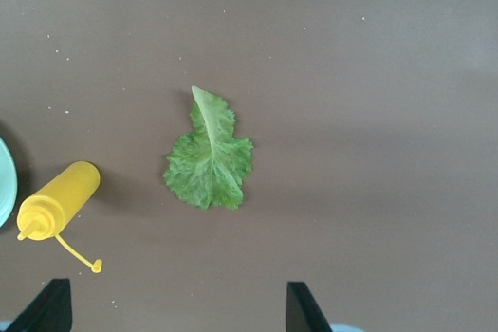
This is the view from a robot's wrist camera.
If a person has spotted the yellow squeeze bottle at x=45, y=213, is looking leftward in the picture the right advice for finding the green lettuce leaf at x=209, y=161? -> no
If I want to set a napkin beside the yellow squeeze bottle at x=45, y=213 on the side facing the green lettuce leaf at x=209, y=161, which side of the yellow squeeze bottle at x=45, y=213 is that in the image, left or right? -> right
